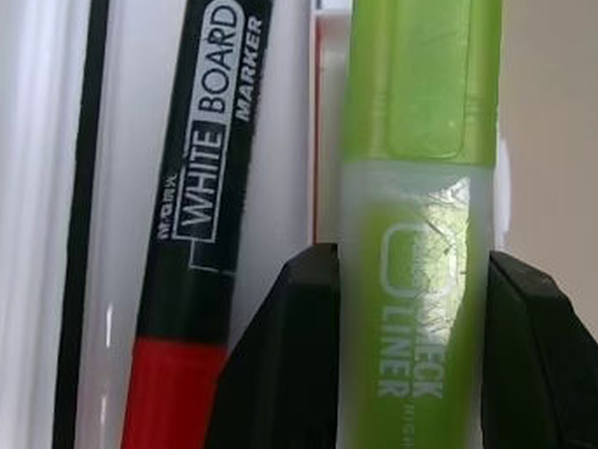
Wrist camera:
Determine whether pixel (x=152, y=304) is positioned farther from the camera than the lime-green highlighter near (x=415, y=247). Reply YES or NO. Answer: YES
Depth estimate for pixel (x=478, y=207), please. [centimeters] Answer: 11.1
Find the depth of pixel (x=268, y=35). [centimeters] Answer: 15.2
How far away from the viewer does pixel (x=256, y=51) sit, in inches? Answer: 5.8
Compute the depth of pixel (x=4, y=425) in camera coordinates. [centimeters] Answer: 13.0
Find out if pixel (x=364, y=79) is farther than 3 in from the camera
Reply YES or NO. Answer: YES
